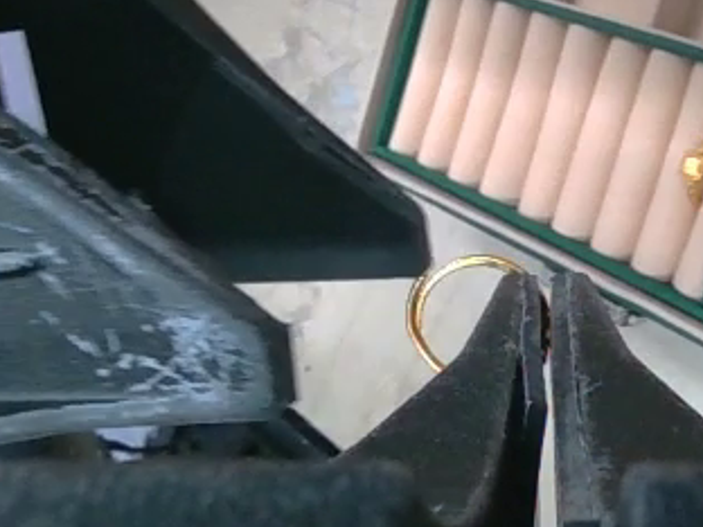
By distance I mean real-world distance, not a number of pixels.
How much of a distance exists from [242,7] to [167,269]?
0.428 m

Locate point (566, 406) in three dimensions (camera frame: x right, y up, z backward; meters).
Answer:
(0.020, -0.014, -0.092)

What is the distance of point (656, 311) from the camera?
0.853 feet

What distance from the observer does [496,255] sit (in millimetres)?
387

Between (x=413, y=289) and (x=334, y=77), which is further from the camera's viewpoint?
(x=334, y=77)

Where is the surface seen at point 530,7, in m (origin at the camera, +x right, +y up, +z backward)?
(0.056, 0.081, -0.301)

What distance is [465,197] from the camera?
0.322 m

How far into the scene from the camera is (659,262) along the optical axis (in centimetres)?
26.5

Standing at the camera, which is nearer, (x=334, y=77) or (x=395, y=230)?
(x=395, y=230)

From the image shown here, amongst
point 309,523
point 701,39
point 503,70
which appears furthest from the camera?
point 503,70

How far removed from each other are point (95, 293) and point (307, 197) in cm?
5.7

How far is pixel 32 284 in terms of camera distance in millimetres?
135

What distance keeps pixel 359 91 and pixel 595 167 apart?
194 mm

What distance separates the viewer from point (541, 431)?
0.090 meters

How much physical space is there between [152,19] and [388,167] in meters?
0.174

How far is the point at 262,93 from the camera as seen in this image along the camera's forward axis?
0.594 ft

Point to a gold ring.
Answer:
[451,289]

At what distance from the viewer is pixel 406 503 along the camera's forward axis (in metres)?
0.038
